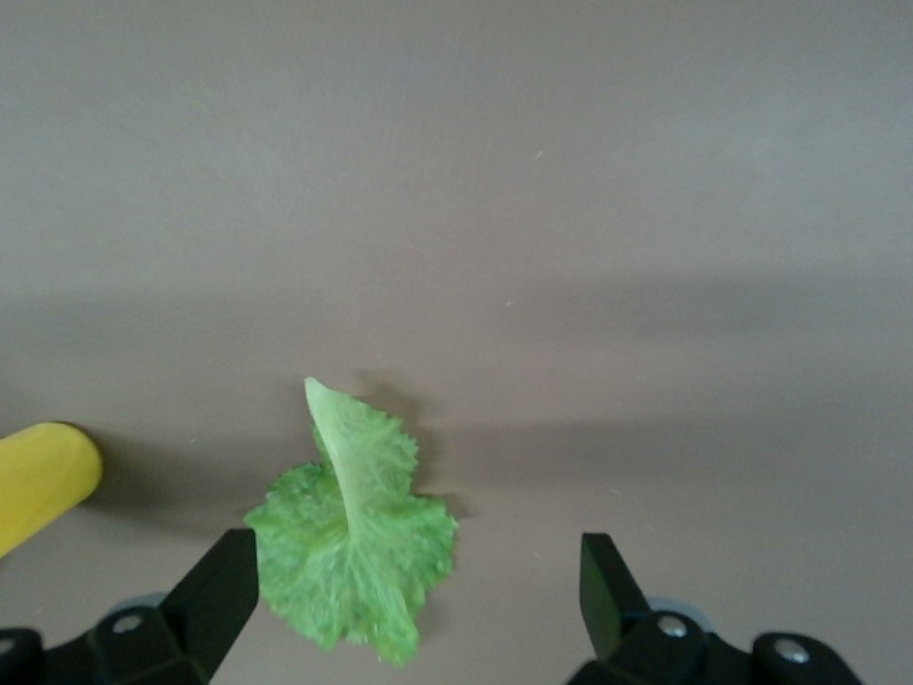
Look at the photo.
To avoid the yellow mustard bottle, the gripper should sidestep right.
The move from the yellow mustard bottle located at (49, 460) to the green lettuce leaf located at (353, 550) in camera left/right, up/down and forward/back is 14.3cm to the right, 5.2cm down and 2.5cm forward.
